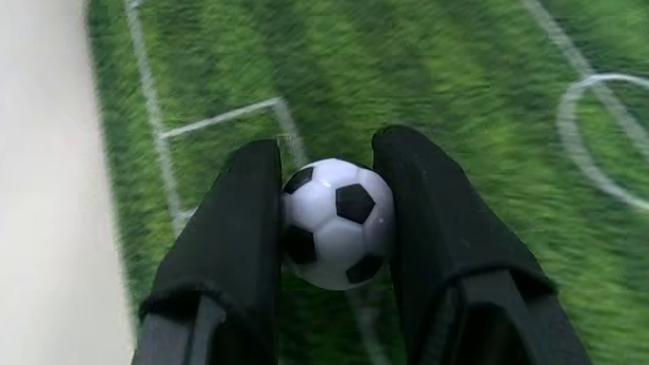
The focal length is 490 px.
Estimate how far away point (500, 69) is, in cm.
12.7
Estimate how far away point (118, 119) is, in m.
0.128
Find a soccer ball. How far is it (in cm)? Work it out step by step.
Pixel: (337, 222)
Opposite edges: (337, 159), (337, 289)
Apparent size = 289 − 159 = 130 px
Actual size ≈ 2.2 cm
Distance = focal length × actual size / apparent size = 490 × 2.2 / 130 = 8.3 cm
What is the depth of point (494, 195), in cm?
10.9
